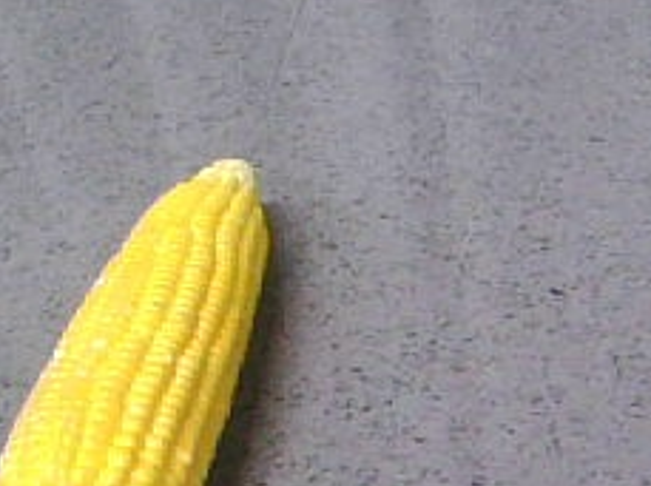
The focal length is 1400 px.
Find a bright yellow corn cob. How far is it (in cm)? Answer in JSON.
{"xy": [120, 424], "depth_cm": 35.6}
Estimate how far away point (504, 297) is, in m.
0.460
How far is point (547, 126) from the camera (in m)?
0.548
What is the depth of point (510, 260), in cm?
47.8
